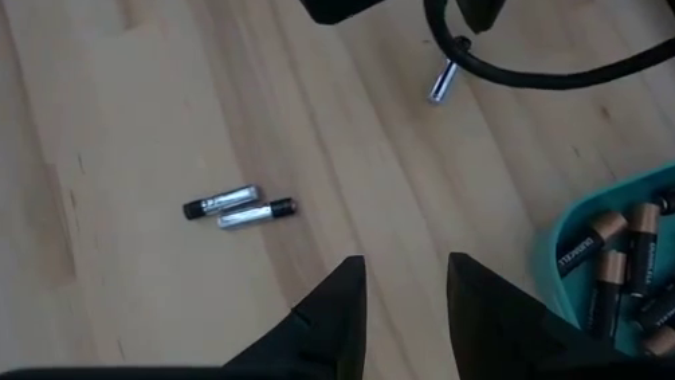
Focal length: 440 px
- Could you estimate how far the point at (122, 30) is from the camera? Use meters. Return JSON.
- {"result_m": 0.285}
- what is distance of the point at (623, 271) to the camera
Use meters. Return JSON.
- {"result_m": 0.217}
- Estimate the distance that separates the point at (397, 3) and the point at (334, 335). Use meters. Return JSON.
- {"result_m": 0.248}
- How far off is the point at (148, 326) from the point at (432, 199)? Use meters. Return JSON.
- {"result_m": 0.177}
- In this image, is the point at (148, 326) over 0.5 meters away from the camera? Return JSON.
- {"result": false}
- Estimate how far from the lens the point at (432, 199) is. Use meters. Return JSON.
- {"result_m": 0.247}
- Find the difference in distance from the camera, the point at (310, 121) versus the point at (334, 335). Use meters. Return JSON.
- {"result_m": 0.196}
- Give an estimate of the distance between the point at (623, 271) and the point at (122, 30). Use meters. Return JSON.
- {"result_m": 0.326}
